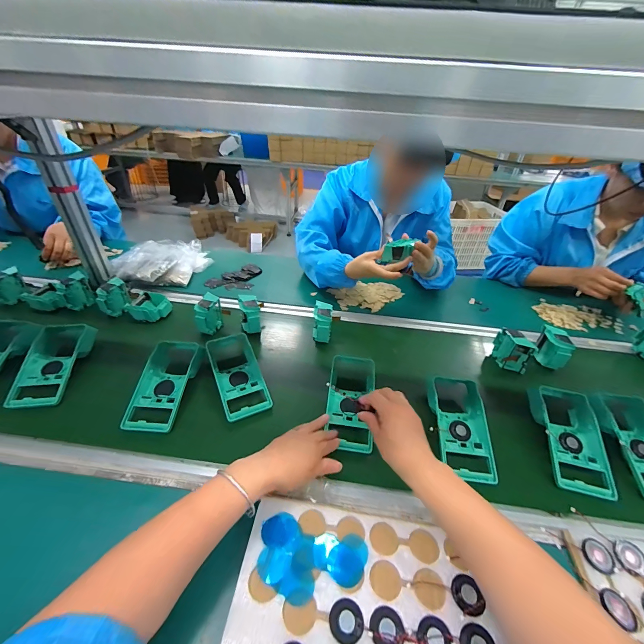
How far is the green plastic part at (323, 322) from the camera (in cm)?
69.5
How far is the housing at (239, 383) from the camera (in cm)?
57.4
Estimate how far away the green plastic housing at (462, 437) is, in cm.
51.2
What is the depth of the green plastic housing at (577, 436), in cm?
51.4
